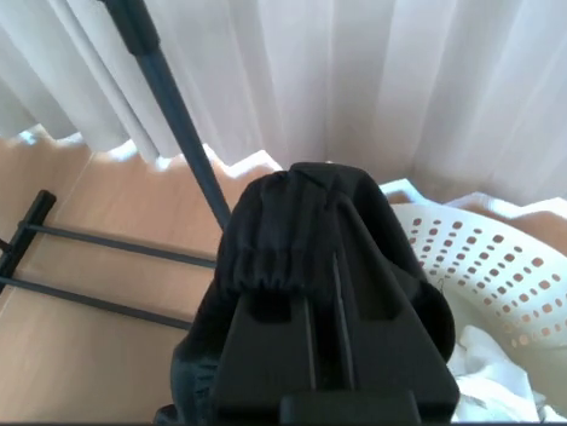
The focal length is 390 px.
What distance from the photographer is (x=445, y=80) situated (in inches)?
29.59

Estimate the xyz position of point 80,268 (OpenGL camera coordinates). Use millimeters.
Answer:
(-555, -151, -1067)

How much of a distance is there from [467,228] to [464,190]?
317mm

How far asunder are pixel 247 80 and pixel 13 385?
905 mm

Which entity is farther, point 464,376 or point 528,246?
point 528,246

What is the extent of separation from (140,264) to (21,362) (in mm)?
362

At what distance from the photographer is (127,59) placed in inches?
34.21

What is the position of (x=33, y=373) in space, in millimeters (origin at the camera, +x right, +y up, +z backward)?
(-603, -387, -933)

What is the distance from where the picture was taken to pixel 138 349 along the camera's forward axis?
3.076ft

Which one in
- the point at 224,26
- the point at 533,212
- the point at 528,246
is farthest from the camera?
the point at 533,212

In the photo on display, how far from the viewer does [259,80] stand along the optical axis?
84.3cm

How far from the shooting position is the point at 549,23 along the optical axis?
59.9 centimetres

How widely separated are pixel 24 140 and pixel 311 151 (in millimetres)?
1015

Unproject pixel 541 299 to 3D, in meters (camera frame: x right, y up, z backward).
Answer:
(0.452, -0.152, -0.687)

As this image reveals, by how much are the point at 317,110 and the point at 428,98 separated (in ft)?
0.772

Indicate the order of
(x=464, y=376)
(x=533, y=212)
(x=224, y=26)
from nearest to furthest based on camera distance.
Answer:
1. (x=464, y=376)
2. (x=224, y=26)
3. (x=533, y=212)

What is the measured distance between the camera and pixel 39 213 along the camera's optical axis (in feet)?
3.776

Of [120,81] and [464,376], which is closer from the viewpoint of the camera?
[464,376]

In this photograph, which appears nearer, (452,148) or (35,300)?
(452,148)

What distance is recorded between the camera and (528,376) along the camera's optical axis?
2.260ft

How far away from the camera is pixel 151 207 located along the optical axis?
1148 mm

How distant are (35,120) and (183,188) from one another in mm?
525

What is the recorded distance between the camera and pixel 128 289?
1.020 meters
